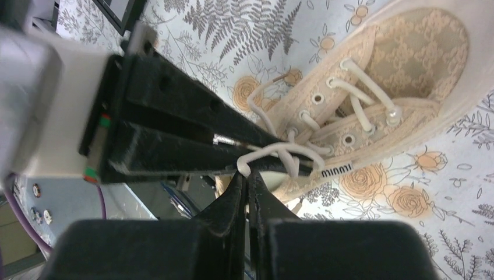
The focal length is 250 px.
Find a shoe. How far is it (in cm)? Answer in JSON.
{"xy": [381, 96], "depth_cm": 16.3}
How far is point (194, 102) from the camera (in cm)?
12.7
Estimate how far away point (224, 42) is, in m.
0.294
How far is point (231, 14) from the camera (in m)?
0.284
